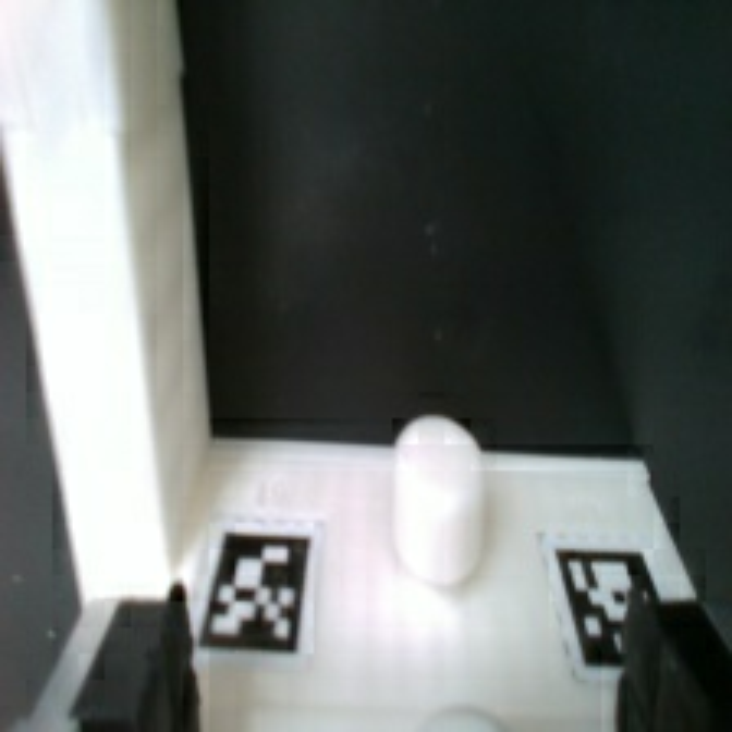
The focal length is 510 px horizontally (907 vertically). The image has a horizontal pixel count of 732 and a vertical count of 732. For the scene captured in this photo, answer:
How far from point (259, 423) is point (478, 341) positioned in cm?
5.7

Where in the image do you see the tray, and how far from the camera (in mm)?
(367, 651), 91 mm

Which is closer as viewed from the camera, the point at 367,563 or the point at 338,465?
the point at 367,563

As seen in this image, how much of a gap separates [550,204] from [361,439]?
0.185ft

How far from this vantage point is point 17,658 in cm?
15.6

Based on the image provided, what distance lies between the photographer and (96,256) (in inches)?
3.58

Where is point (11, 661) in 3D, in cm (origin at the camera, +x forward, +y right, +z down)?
(15.7, -11.0, 5.2)

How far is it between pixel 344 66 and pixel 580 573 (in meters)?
0.075

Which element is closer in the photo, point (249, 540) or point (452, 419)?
point (249, 540)

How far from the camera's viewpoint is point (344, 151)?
0.378 feet

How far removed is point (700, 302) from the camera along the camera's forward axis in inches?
4.82

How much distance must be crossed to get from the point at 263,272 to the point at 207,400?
0.026 metres

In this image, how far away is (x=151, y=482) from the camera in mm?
105

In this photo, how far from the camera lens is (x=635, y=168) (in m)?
0.115

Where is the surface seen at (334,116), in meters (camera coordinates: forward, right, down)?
(0.113, -0.008, -0.030)

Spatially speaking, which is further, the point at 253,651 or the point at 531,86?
the point at 531,86

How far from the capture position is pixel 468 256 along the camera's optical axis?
12.1 cm

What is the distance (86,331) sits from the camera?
0.095 m
